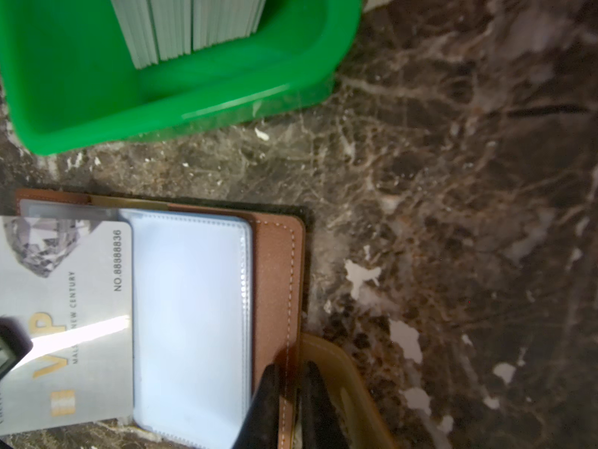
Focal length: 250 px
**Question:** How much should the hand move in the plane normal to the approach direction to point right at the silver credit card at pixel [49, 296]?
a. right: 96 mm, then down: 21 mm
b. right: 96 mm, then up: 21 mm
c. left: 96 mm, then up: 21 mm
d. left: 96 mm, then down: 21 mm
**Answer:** c

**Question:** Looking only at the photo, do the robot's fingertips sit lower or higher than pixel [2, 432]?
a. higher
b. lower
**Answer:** a

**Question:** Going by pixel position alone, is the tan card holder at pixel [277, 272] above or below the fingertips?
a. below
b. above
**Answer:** b

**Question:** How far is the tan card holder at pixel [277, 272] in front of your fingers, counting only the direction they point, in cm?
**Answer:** 1.5 cm

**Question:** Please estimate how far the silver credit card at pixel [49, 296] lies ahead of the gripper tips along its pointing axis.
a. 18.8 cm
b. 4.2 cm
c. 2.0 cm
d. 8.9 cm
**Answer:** c

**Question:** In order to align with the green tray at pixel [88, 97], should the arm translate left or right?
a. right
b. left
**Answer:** b

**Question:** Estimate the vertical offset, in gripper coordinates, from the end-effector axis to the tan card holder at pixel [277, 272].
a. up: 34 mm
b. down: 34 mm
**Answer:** a

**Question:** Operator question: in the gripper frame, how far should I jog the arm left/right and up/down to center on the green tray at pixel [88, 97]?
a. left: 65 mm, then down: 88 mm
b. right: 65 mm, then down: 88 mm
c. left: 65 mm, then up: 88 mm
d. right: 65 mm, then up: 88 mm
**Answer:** c

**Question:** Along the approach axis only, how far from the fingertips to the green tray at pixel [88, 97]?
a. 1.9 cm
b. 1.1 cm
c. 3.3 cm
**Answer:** c

